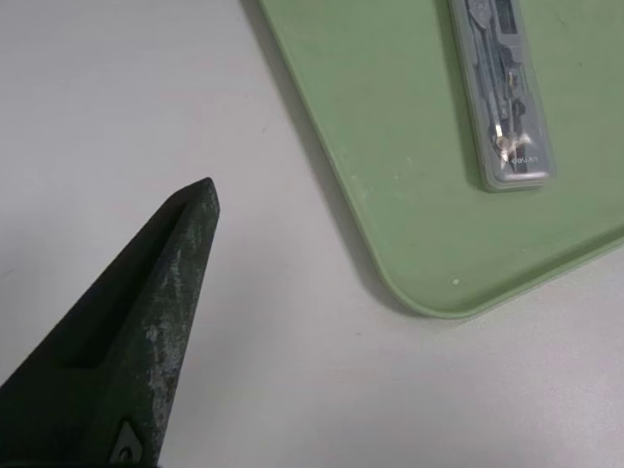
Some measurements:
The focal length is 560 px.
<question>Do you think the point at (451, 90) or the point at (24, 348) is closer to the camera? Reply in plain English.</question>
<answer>When the point at (451, 90) and the point at (24, 348) are compared by distance to the camera, the closer is the point at (24, 348).</answer>
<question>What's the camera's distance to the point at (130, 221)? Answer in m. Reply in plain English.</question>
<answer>Relative to the camera, the point at (130, 221) sits at a depth of 0.253 m.</answer>
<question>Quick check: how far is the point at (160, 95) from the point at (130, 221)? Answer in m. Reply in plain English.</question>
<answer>The distance of the point at (160, 95) from the point at (130, 221) is about 0.061 m.</answer>
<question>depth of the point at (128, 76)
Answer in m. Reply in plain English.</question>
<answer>In this image, the depth of the point at (128, 76) is roughly 0.268 m.</answer>
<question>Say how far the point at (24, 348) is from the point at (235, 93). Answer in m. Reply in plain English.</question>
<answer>A straight line from the point at (24, 348) to the point at (235, 93) would be 0.142 m long.</answer>
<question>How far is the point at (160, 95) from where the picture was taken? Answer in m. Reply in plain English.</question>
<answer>The distance from the camera to the point at (160, 95) comes out to 0.266 m.</answer>
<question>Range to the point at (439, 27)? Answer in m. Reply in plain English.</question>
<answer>The distance from the camera to the point at (439, 27) is 0.284 m.</answer>
